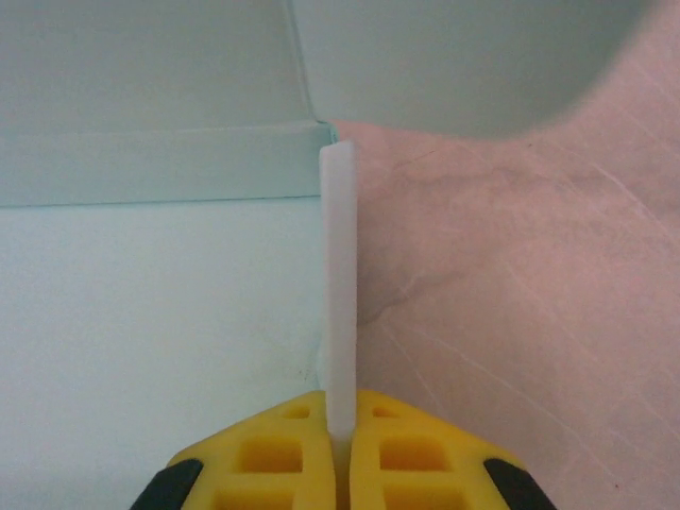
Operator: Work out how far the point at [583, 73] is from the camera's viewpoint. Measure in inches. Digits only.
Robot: 4.3
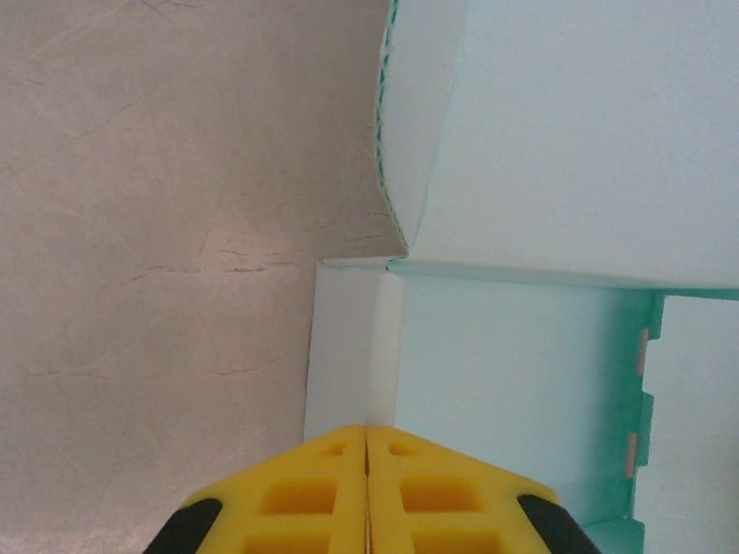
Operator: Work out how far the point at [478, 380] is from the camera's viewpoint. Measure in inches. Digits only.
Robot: 5.8
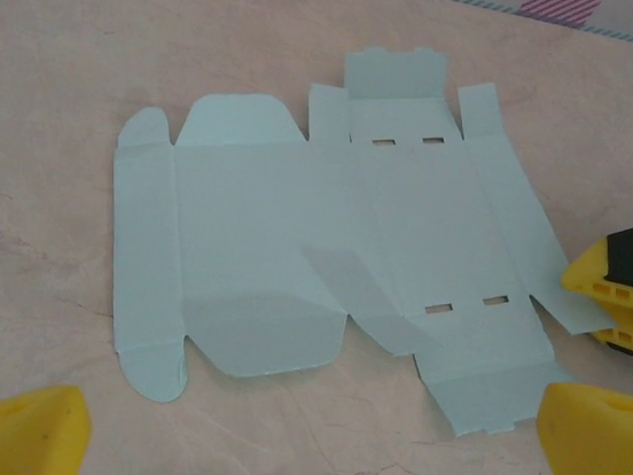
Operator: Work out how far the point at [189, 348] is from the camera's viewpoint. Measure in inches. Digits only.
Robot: 10.4
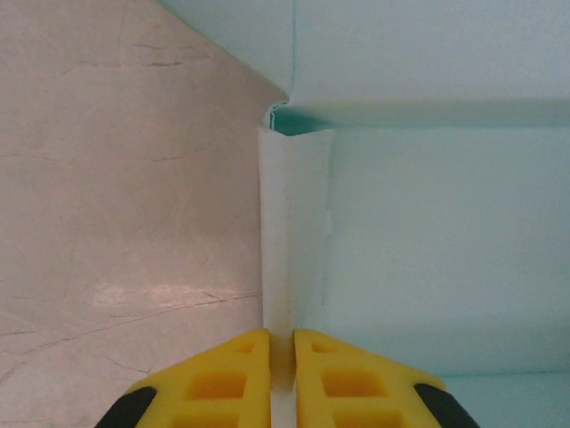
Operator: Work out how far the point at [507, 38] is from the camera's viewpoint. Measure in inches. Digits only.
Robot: 4.4
